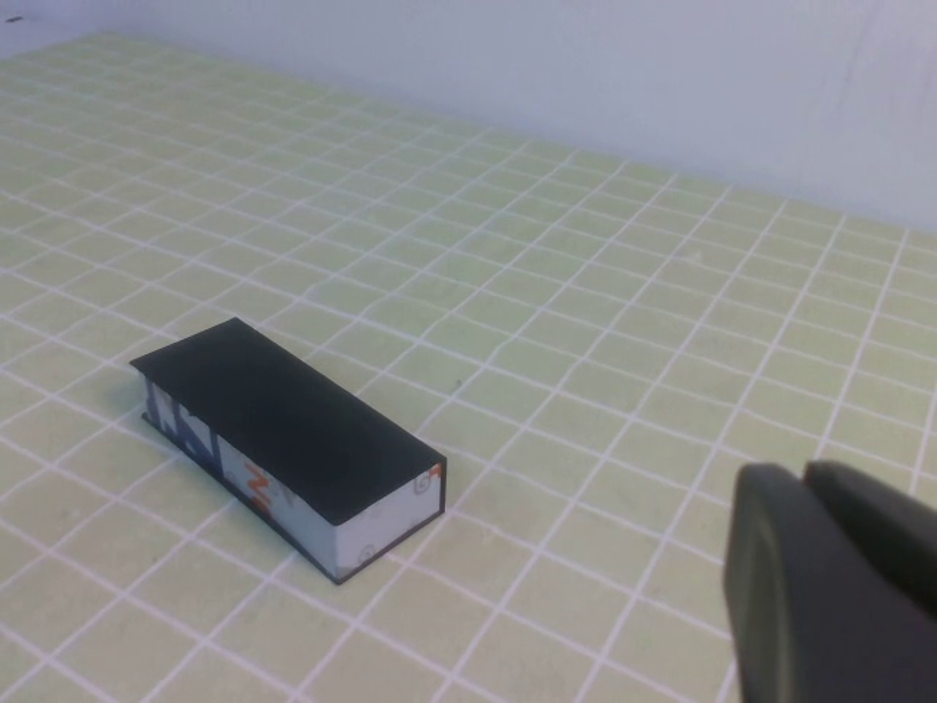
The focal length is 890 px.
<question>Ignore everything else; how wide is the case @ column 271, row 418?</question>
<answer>7.6 cm</answer>
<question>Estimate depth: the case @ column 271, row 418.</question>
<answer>45.0 cm</answer>
